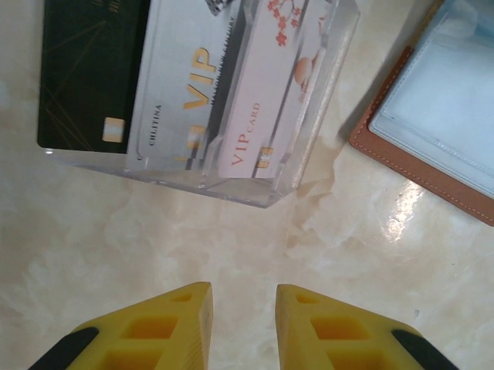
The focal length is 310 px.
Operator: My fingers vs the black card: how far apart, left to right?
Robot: left: 0.059 metres
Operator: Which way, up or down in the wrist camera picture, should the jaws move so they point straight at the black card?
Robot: up
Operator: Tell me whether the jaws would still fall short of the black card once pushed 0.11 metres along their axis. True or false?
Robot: false
